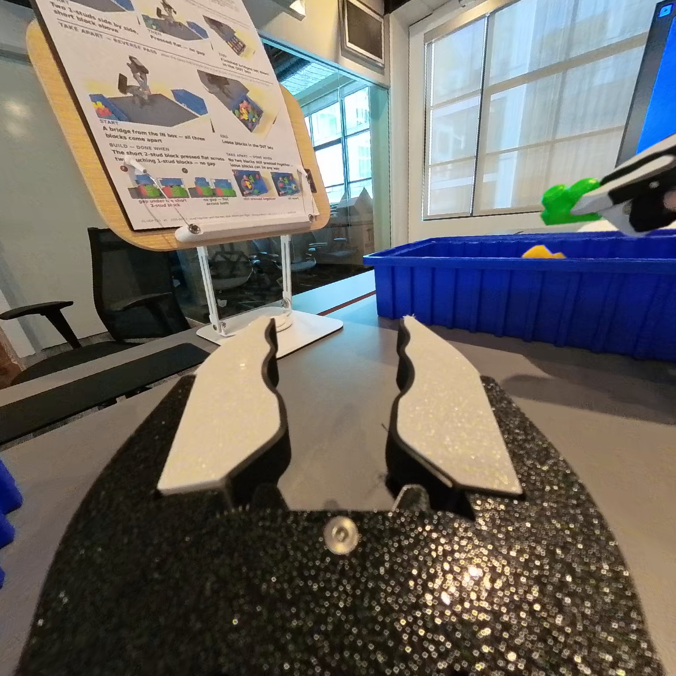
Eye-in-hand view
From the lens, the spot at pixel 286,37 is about 100.9 in away.
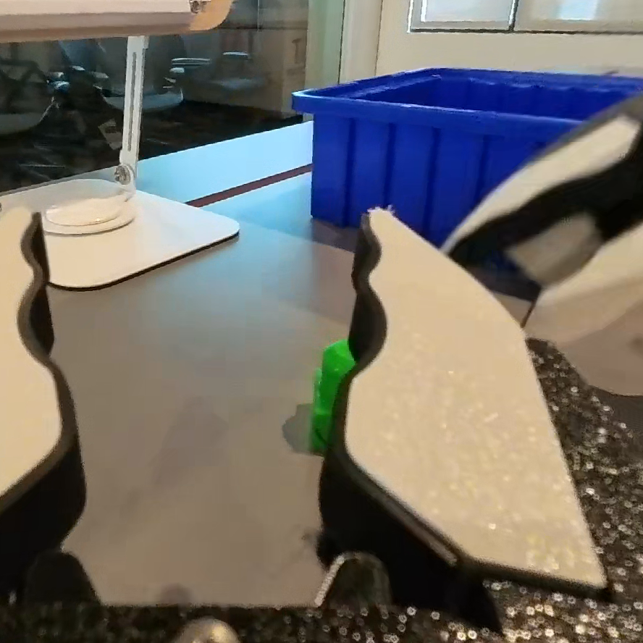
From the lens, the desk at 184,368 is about 11.2 in away.
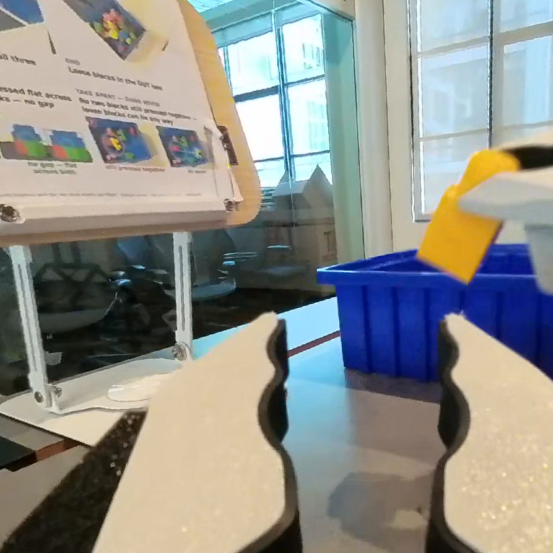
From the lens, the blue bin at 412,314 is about 16.9 in away.
